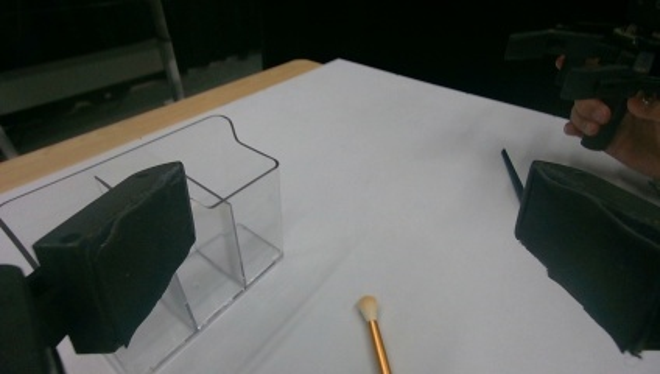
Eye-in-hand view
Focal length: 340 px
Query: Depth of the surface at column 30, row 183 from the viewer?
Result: Roughly 328mm
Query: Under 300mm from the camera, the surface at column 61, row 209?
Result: Yes
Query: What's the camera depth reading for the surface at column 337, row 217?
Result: Roughly 305mm
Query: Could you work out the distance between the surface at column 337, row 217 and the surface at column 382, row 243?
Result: Roughly 48mm
